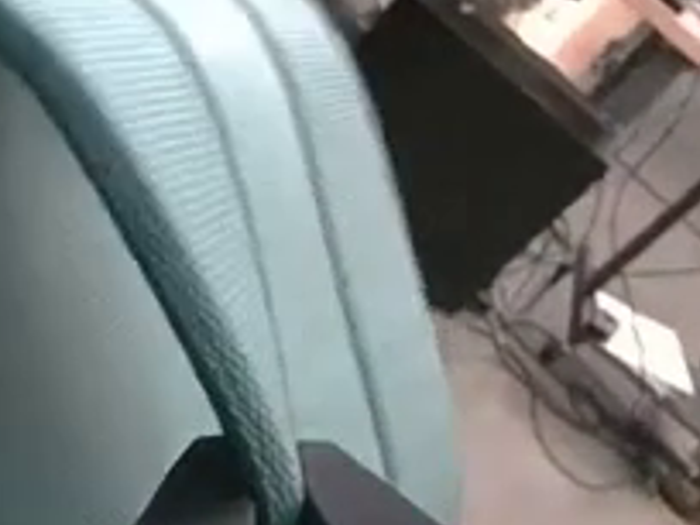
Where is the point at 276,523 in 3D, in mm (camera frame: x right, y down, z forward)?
(-6, 20, 87)

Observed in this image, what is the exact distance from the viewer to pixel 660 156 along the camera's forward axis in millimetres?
3476

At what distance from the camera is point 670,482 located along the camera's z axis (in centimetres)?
290.8

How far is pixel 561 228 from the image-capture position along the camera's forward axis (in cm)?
329.0

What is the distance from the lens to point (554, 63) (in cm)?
288.9

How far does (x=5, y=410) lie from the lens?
0.402ft

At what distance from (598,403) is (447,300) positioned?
572 millimetres

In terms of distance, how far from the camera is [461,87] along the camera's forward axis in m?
2.48

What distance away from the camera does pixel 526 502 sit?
2456mm

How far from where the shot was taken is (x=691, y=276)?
3792 mm

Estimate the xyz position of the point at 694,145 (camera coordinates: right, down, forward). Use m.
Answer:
(0.985, -0.338, 3.438)

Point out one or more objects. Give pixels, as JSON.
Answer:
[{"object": "teal slide", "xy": [211, 386]}]

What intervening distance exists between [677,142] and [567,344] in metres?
0.84
